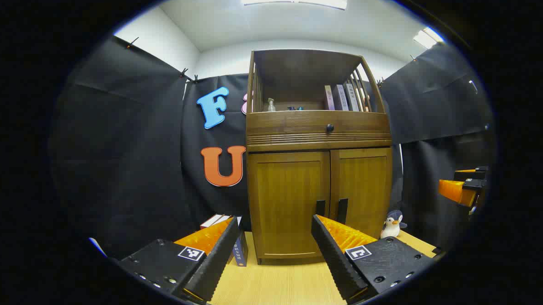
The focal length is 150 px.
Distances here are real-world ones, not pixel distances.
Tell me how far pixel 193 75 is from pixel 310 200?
1.427 metres

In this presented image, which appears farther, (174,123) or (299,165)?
(174,123)

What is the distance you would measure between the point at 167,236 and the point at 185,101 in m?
1.148

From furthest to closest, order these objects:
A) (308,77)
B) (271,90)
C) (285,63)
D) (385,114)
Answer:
(271,90)
(308,77)
(285,63)
(385,114)

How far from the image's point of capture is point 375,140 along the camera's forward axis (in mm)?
456

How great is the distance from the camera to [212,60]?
1.216m

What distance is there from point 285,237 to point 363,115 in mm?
606

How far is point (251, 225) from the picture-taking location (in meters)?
0.474

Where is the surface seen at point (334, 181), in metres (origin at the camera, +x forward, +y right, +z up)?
(0.461, 0.217, -0.113)

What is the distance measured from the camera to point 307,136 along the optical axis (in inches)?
18.80

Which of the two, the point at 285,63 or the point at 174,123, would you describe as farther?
the point at 174,123

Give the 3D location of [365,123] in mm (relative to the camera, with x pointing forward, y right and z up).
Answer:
(465, 355, 130)

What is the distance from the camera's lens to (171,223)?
69.2 centimetres

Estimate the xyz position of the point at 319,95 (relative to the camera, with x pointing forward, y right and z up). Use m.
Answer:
(0.873, 0.317, 0.434)

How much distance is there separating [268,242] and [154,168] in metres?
0.785

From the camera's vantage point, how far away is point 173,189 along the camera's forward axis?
0.797 m

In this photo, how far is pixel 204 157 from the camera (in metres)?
0.966

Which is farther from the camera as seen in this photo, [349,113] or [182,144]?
[182,144]

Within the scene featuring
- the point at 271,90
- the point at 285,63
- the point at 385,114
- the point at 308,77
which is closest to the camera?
the point at 385,114

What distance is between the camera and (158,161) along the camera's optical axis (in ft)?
2.359

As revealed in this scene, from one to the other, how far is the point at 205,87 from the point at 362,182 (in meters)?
1.279

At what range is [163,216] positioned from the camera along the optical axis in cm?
65.3

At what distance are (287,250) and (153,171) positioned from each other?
0.860 meters
